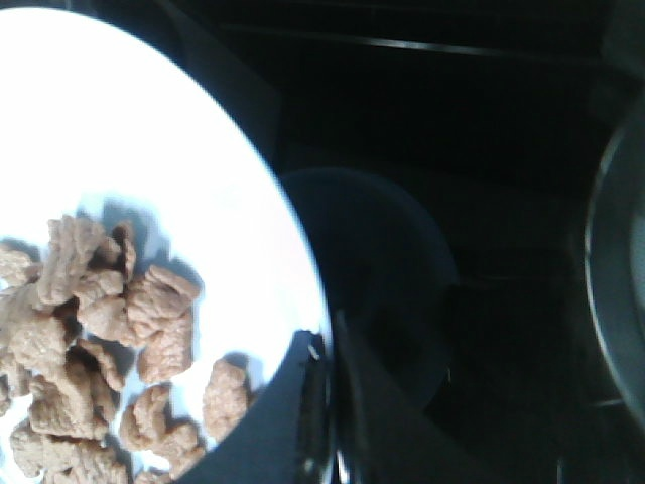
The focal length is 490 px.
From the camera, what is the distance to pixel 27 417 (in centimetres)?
15.6

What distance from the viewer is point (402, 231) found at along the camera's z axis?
0.193 m

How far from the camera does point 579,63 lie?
181 mm

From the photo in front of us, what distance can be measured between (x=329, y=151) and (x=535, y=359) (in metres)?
0.114

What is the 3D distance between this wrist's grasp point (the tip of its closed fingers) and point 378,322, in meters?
0.083

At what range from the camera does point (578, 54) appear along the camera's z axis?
18.2 cm

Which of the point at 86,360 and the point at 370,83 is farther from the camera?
the point at 370,83

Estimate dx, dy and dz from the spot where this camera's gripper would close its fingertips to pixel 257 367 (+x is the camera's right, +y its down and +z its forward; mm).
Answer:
(-20, 5, 17)

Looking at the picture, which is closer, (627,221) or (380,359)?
(627,221)

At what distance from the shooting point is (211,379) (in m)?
0.138

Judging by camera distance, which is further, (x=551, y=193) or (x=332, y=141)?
(x=332, y=141)

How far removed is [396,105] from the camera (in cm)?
20.6

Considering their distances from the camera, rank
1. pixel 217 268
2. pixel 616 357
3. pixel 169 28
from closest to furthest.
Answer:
1. pixel 217 268
2. pixel 616 357
3. pixel 169 28

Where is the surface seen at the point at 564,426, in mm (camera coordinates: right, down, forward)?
(84, 67, 171)

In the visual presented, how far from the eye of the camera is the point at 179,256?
0.136 meters

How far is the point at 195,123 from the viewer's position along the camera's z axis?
0.122 metres

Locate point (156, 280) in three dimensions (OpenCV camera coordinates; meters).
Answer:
(-0.045, 0.014, 0.138)

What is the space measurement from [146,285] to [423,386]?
0.364 ft

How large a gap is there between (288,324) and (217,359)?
27 mm

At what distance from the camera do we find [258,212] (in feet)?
0.400

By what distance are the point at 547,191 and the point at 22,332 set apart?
0.580 ft

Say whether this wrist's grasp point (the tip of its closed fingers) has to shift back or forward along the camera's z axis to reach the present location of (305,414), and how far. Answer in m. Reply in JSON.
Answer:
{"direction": "back", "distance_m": 0.039}

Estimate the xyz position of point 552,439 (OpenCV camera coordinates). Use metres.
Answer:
(0.080, 0.072, 0.172)

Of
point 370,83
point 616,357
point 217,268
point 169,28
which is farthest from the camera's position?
point 169,28

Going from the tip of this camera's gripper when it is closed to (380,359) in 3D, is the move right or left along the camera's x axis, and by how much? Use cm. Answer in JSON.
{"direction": "right", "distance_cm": 2.1}

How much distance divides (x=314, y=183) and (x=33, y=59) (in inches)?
4.17

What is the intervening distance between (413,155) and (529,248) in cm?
5.6
